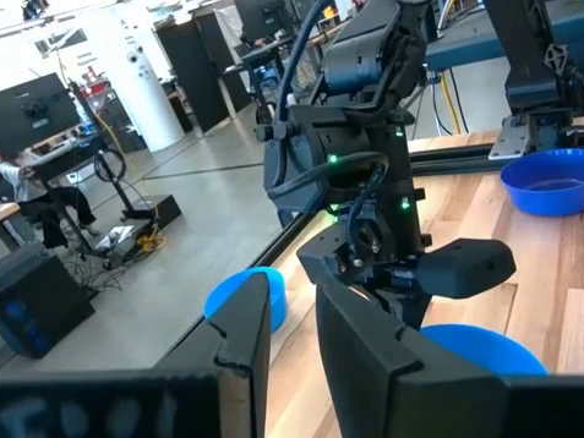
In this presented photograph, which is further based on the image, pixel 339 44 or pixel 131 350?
pixel 131 350

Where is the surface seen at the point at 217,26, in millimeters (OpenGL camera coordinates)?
(-936, 2398, -4873)

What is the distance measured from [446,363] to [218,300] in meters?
0.527

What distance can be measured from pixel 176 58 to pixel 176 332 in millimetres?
3839

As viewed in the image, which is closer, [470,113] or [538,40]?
[538,40]

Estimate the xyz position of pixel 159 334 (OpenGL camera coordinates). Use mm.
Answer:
(-727, -635, -2112)

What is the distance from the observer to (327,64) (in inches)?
13.02

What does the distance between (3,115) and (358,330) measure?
3.274 m

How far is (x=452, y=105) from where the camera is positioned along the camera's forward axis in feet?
4.214

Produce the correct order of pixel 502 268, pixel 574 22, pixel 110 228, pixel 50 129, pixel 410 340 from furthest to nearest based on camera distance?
pixel 110 228, pixel 50 129, pixel 574 22, pixel 502 268, pixel 410 340

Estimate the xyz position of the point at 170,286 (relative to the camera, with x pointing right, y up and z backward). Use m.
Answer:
(-0.791, -0.443, -2.518)

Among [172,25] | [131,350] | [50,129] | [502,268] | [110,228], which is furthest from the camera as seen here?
[172,25]

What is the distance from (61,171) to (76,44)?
8.474 ft

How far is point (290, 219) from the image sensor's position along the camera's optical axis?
2.524 ft

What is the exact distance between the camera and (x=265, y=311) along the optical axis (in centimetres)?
8.2

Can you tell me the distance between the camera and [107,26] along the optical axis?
180.02 inches

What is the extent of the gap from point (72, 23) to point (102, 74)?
638mm

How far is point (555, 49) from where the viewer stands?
0.569 m

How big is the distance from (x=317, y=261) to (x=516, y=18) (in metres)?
0.434

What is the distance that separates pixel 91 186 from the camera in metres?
3.968

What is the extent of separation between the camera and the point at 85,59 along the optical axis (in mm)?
4715

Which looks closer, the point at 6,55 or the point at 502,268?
the point at 502,268

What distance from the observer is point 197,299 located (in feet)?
7.501
